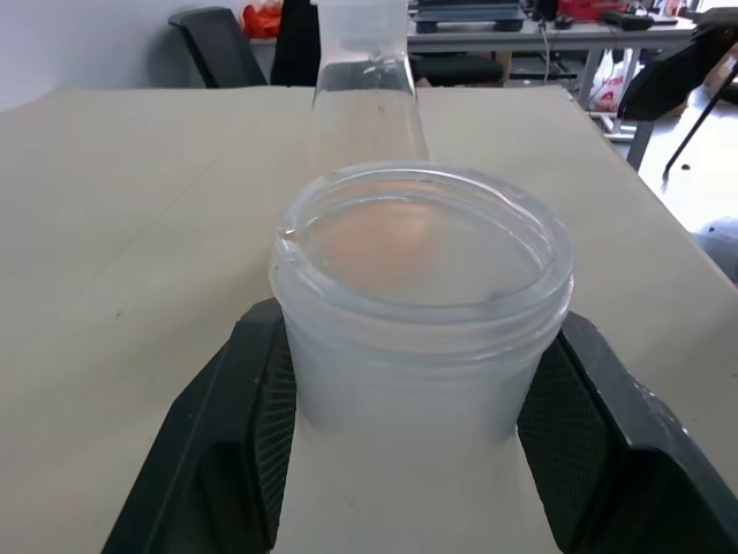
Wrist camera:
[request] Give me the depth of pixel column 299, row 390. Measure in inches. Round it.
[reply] 3 inches
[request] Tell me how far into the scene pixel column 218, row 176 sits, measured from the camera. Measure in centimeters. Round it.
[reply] 43 centimeters
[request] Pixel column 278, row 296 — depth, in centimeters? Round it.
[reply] 7 centimeters
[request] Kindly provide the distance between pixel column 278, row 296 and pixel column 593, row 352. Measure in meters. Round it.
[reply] 0.05 meters
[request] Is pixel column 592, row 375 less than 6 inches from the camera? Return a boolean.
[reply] true
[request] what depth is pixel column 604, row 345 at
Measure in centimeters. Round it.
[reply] 7 centimeters
